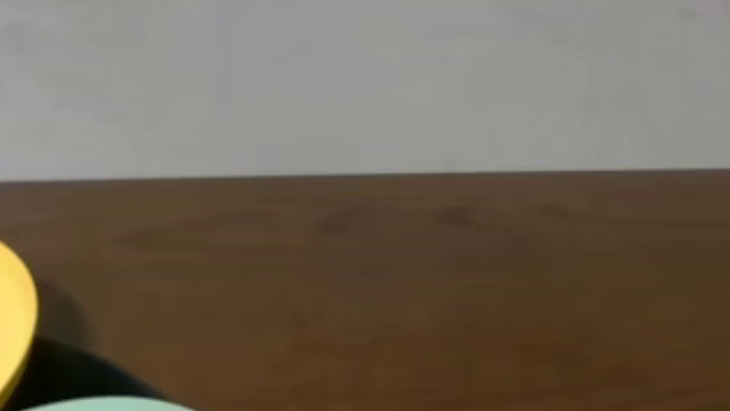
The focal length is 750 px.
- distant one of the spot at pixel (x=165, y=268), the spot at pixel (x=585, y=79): The spot at pixel (x=585, y=79).
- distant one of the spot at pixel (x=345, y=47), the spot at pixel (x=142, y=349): The spot at pixel (x=345, y=47).
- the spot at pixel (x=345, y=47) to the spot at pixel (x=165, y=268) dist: 22 cm.
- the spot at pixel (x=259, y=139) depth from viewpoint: 61 cm.
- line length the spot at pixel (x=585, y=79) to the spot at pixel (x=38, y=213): 44 cm.
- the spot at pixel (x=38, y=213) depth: 57 cm.
